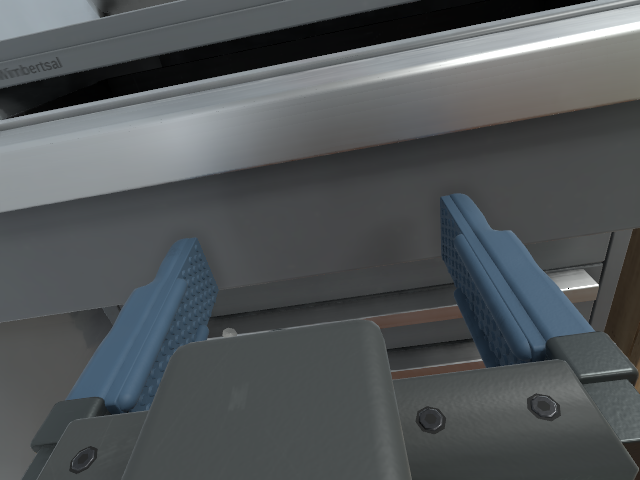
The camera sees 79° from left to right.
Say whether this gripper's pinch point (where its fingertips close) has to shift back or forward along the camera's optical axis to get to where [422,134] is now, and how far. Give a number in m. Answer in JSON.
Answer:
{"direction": "back", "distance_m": 0.024}

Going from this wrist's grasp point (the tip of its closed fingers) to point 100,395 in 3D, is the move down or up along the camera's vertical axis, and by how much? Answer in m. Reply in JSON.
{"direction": "down", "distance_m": 0.035}

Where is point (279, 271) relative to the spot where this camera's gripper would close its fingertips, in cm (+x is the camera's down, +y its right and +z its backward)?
(1.4, -2.2, -5.0)

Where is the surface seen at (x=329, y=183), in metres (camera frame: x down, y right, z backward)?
(-0.026, 0.004, -0.181)

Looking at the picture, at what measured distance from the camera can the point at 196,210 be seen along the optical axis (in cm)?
18.8

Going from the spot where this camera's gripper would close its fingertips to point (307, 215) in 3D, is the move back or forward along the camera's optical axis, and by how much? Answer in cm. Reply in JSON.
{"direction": "forward", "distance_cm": 3.2}

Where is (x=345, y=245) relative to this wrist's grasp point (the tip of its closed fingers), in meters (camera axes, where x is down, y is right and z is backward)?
(0.000, 0.012, -0.041)

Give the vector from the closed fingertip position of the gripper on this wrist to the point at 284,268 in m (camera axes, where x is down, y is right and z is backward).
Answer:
(0.013, -0.019, -0.049)

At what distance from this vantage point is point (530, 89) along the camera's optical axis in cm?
12.7

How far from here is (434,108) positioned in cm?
13.0

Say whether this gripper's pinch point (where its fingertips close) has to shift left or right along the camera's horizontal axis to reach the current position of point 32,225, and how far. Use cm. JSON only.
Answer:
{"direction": "left", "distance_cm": 14.2}

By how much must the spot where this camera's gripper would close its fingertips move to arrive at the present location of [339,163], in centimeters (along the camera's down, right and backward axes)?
(-3.7, 0.8, -1.8)

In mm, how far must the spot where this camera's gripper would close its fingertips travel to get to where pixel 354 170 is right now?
42

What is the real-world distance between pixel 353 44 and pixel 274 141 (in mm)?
461

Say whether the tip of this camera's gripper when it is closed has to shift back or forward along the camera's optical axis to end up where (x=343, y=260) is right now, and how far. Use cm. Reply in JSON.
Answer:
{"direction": "forward", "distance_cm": 4.6}

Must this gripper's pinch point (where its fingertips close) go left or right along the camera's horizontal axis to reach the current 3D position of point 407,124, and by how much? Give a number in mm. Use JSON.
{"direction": "right", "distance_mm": 29}

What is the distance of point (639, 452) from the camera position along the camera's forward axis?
66mm

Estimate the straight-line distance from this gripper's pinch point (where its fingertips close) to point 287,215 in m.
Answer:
0.038

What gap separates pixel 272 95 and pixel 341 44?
1.503 feet

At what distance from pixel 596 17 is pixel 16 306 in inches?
11.98
